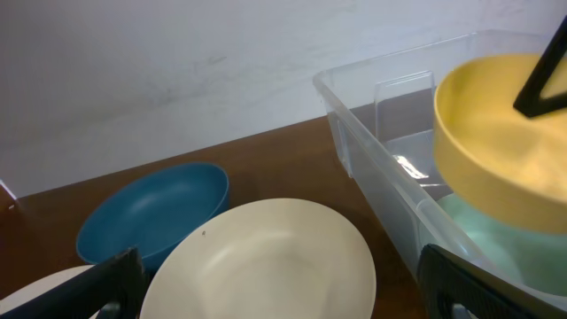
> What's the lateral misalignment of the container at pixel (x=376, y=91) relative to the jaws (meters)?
About 0.140 meters right.
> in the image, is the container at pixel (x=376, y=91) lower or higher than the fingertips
In the image, the container at pixel (x=376, y=91) appears higher than the fingertips.
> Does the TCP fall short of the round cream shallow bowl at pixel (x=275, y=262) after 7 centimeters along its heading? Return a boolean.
True
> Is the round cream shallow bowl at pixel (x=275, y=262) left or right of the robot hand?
Left, I think.
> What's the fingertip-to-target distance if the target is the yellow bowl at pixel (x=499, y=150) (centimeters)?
The yellow bowl at pixel (x=499, y=150) is 19.0 centimeters away.
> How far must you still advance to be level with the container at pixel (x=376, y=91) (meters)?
0.368 meters along the approach axis.
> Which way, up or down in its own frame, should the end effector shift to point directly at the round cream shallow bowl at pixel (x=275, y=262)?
For pointing at the round cream shallow bowl at pixel (x=275, y=262), the required vertical shift in the gripper frame is down.
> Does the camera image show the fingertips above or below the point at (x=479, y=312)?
In the camera image, the fingertips are above the point at (x=479, y=312).
